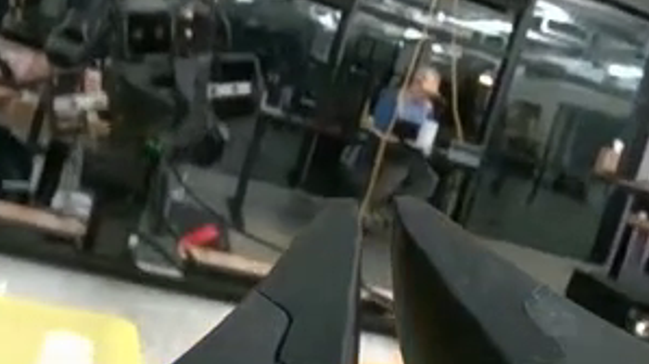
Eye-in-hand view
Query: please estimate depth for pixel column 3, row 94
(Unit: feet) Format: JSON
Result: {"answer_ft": 6}
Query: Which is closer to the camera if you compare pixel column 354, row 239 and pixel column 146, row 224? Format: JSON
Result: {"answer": "pixel column 354, row 239"}
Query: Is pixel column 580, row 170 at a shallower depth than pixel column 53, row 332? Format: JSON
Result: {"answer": false}
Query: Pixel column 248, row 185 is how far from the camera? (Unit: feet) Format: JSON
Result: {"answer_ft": 15}
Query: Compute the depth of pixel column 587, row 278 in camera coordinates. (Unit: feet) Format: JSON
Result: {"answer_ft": 12}
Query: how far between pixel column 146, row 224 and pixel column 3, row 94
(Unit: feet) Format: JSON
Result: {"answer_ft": 4}
